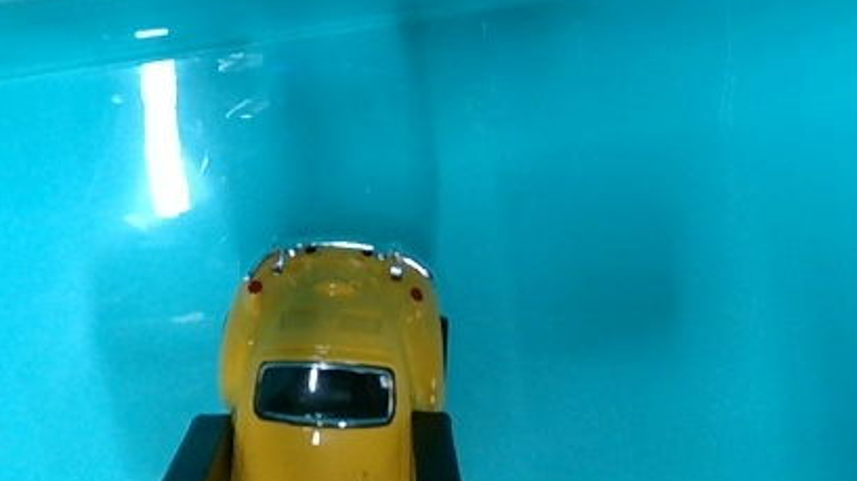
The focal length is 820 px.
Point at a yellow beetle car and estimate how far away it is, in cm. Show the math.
Location: (320, 450)
Edges: (231, 443), (414, 445)
Size in pixels = sqrt((414 - 231)^2 + (445 - 443)^2) = 183 px
Physical size: about 3.4 cm
Depth = focal length * physical size / size in pixels = 820 * 3.4 / 183 = 15.2 cm
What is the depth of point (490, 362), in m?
0.207
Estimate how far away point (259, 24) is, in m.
0.161
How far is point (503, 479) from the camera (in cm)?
21.2
